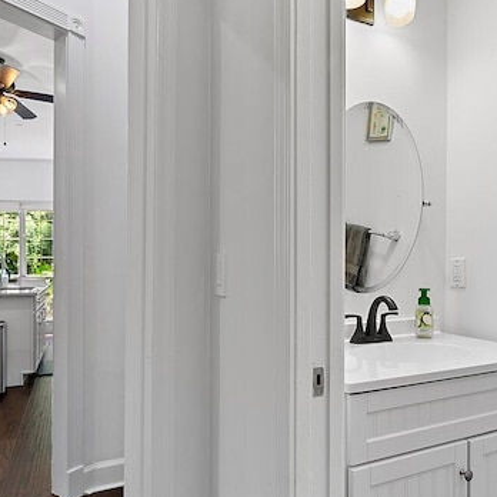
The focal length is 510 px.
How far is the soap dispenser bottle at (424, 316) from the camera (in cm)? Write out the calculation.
Opposite edges: (424, 288), (424, 338)
Physical span ≈ 19.8 cm
Span in pixels = 338 − 288 = 50 px
Distance = focal length × physical span / span in pixels = 510 × 19.8 / 50 = 202.0 cm
